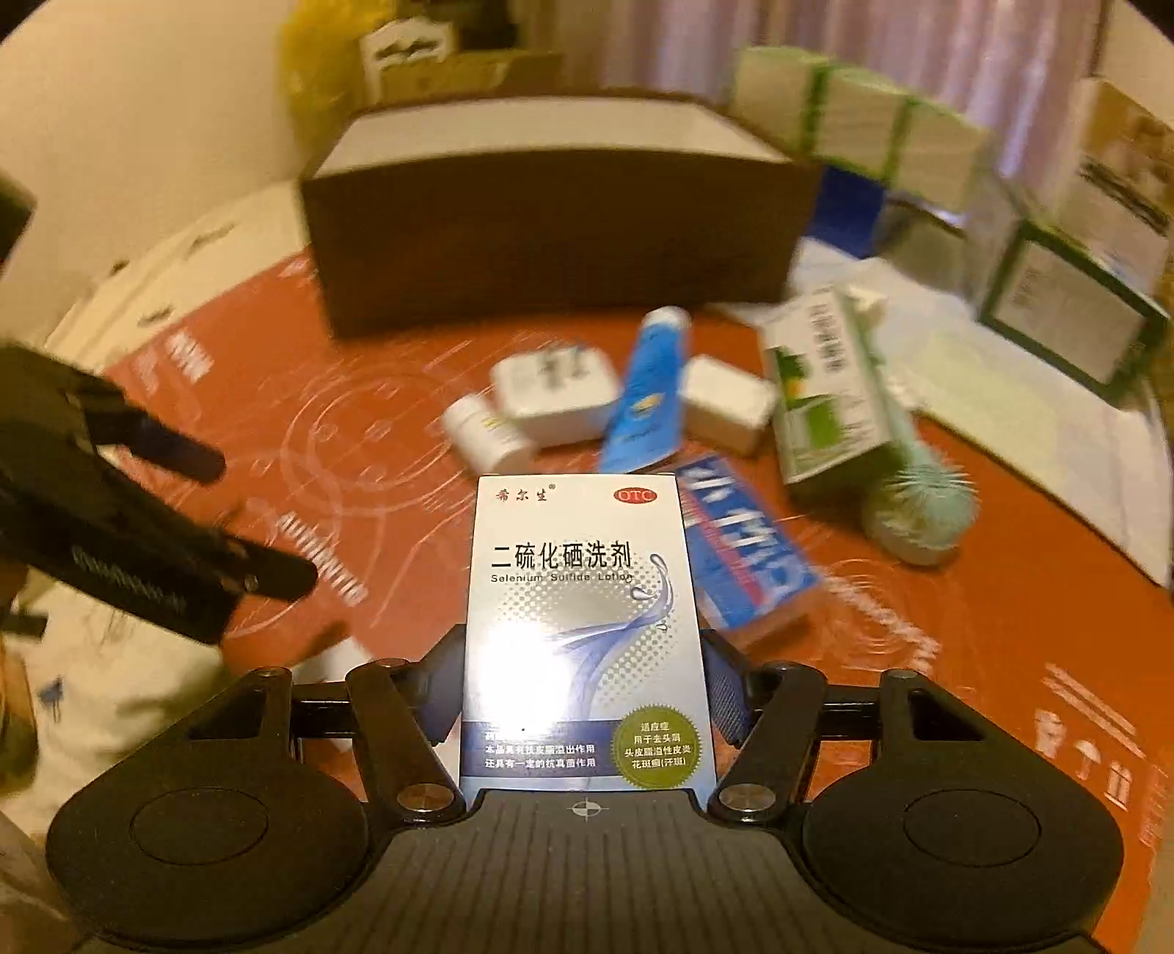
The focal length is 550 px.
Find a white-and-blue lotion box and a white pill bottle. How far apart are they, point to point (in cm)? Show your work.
White-and-blue lotion box: at (584, 624), depth ≈ 12.2 cm
White pill bottle: at (481, 441), depth ≈ 24.5 cm
Difference in the image plane ≈ 7.3 cm
Depth difference = 24.5 − 12.2 = 12.3 cm
Distance = √(difference in the image plane² + depth difference²) = √(7.3² + 12.3²) = 14.3 cm
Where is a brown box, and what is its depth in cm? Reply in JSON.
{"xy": [558, 221], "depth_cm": 30.4}
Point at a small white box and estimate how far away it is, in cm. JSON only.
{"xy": [727, 404], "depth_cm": 27.0}
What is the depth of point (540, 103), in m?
0.420
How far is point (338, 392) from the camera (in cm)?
29.7
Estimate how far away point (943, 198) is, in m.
0.365
